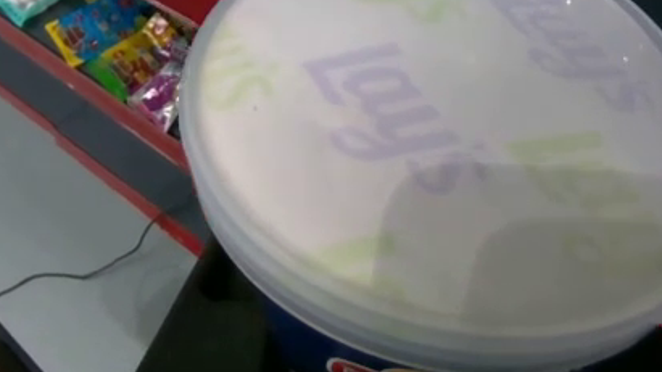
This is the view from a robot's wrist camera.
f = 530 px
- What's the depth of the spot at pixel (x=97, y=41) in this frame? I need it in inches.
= 38.0
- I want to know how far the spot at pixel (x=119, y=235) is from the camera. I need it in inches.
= 54.1
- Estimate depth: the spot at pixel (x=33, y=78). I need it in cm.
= 144.3
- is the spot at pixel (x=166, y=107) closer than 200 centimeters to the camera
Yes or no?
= Yes.
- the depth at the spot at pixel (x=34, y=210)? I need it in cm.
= 144.0
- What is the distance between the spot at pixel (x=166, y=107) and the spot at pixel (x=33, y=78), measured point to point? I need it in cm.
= 78.2
